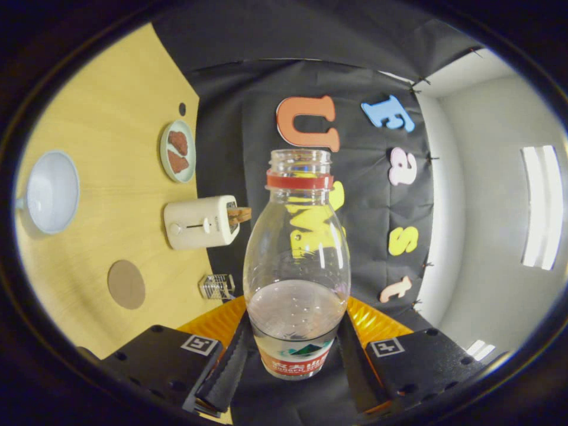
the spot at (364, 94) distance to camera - 83.5cm
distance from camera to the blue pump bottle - no blue pump bottle visible
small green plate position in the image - (177, 151)
